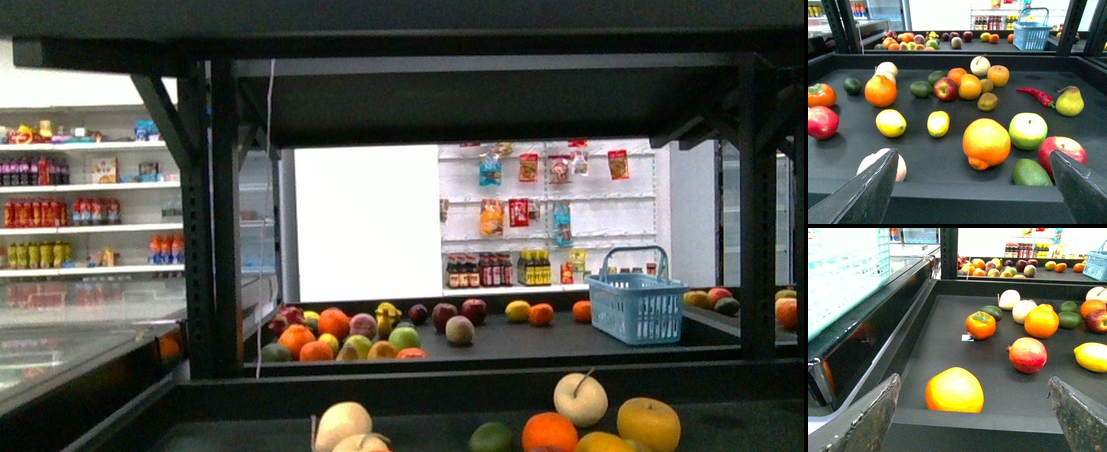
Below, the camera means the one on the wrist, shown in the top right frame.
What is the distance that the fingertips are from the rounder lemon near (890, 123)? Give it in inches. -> 15.4 in.
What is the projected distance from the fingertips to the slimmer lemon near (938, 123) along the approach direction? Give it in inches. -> 12.7 in.
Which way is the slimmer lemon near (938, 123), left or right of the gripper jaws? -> Left.
